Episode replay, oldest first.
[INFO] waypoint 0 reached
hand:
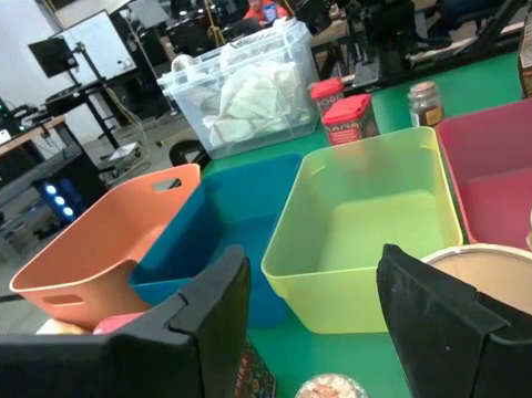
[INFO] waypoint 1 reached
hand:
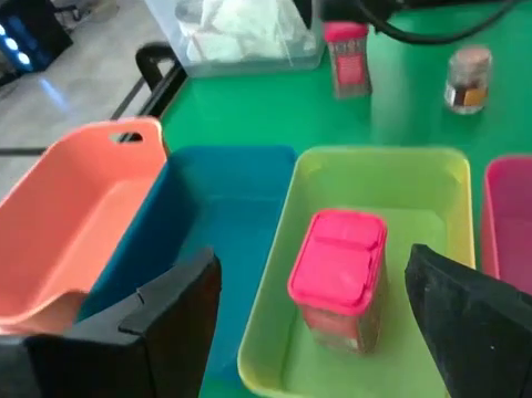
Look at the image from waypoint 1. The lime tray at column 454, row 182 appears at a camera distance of 290 mm.
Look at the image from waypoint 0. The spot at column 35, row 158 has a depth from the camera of 4271 mm.
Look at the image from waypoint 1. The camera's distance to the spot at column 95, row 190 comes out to 455 mm.
